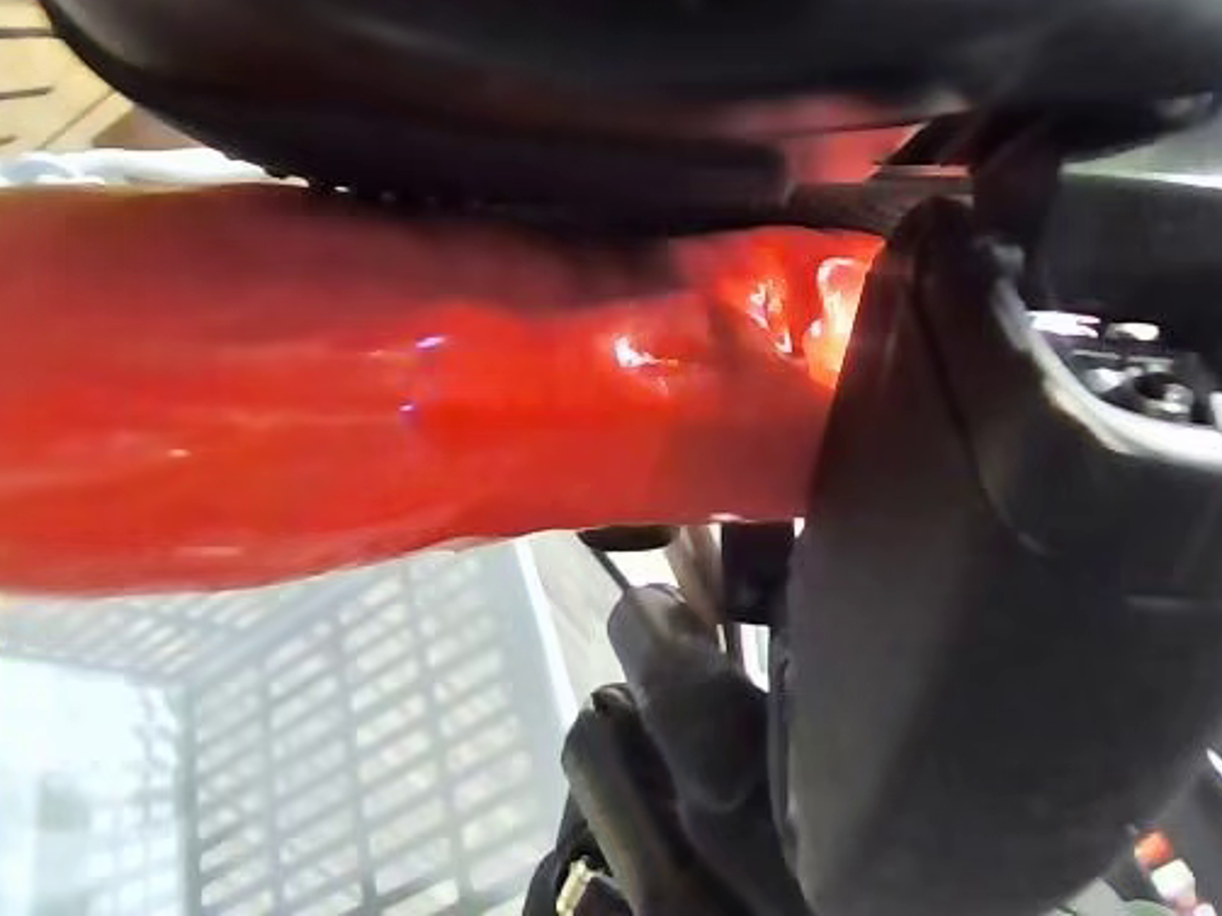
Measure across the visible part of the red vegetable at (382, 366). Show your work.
True size ≈ 3.3 cm
Endpoints: (381, 215), (385, 556)
Size in the image = √((385 - 381)² + (556 - 215)²) = 341 px
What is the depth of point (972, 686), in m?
0.055
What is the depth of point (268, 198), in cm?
6.7
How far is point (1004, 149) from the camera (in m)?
0.056
